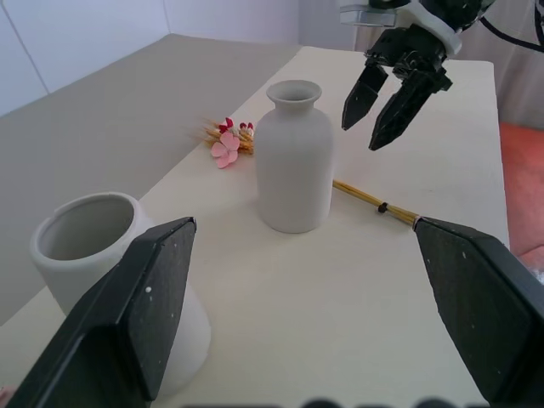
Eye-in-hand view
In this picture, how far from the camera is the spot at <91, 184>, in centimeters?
42.7 cm

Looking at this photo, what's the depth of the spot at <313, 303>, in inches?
11.2 in

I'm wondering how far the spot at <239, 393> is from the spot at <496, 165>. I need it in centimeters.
39.0 cm

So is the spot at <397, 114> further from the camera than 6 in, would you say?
Yes

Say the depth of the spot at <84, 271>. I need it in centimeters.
15.7 cm

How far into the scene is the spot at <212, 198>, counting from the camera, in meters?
0.392 m

